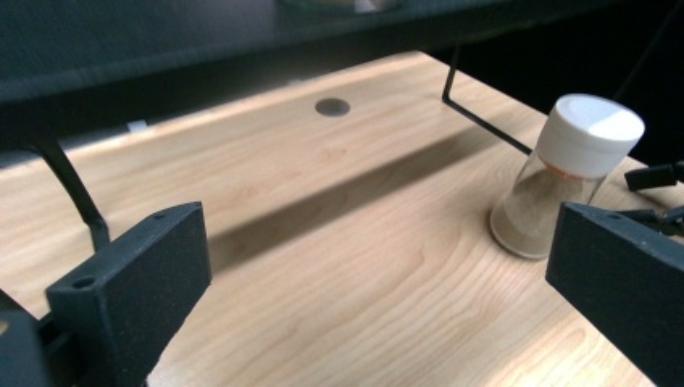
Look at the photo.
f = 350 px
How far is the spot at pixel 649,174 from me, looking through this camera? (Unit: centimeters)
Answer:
38.3 cm
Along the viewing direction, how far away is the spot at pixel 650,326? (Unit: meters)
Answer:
0.067 m
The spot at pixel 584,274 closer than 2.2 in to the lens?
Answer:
no
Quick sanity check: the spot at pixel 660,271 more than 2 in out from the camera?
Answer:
yes
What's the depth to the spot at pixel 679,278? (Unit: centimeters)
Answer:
6.1 cm
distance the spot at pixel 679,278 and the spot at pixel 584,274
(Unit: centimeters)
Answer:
1.9 cm
